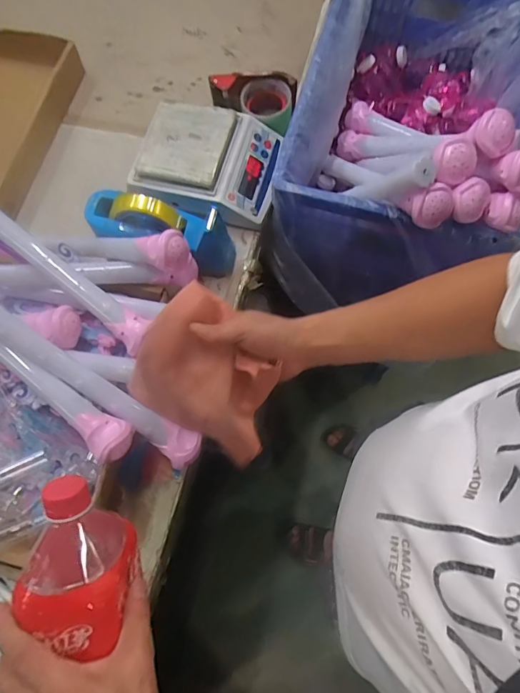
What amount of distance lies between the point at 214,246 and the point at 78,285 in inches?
7.56

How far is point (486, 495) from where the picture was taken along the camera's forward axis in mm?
257

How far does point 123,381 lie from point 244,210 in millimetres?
322

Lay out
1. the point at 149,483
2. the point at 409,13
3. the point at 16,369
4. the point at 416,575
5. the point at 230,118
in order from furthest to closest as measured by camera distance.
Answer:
the point at 409,13, the point at 230,118, the point at 149,483, the point at 16,369, the point at 416,575

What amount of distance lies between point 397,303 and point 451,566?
0.22 meters

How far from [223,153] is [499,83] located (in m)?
0.55

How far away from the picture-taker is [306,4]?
0.91 meters

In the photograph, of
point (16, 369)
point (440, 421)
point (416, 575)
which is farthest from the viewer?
point (16, 369)

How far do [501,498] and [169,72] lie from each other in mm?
895

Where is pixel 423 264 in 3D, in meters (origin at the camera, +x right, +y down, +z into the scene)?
(0.247, -0.124, 0.636)

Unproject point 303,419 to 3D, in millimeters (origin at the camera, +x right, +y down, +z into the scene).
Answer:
(130, 217, 1263)

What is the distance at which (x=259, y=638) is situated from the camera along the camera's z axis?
3.752ft

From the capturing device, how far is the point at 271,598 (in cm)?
116.9

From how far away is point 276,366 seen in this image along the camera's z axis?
15.87 inches

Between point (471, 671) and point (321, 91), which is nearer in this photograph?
point (471, 671)

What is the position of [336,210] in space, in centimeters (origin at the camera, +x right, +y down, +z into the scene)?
(11.1, -19.7, 61.0)

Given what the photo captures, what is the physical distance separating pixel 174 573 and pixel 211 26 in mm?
1309

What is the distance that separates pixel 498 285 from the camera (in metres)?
0.36

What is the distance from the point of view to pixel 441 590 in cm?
25.2

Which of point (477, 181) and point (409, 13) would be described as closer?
point (477, 181)

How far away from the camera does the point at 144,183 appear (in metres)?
0.66

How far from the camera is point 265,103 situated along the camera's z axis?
0.74 metres

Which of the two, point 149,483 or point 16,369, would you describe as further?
point 149,483
